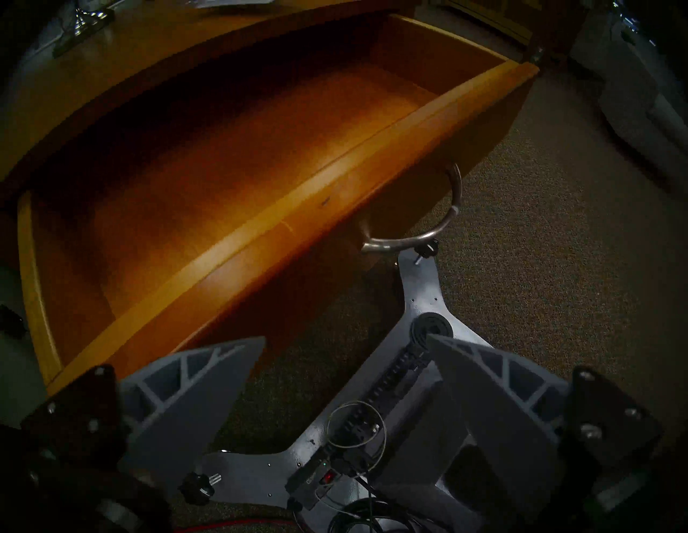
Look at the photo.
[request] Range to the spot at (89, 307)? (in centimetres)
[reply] about 13.8 cm
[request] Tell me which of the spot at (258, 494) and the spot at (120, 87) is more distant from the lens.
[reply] the spot at (258, 494)
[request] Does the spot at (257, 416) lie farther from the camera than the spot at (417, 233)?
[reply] no
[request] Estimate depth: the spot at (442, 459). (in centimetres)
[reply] about 38.5 cm
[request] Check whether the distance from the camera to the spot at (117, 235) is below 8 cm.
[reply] no
